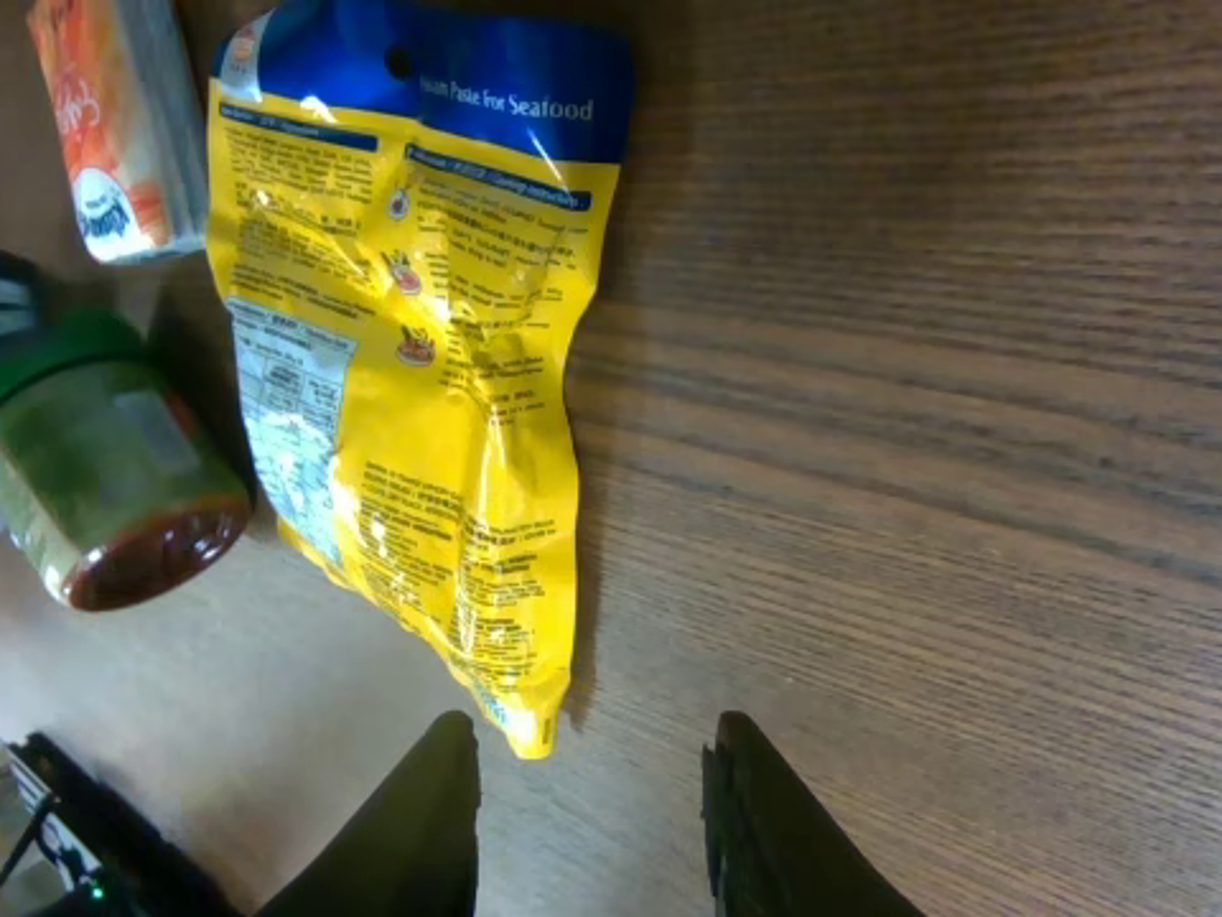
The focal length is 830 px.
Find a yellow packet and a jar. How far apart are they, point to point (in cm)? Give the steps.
Yellow packet: pixel (421, 126), depth ≈ 17.3 cm
Jar: pixel (115, 487), depth ≈ 25.7 cm
Gap in the image plane ≈ 13.7 cm
Depth gap = 25.7 − 17.3 = 8.4 cm
Distance = √(gap in the image plane² + depth gap²) = √(13.7² + 8.4²) = 16.1 cm
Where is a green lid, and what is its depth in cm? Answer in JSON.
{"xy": [92, 340], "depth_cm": 27.6}
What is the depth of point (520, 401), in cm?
17.9
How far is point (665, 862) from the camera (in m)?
0.214
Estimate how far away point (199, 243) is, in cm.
24.3
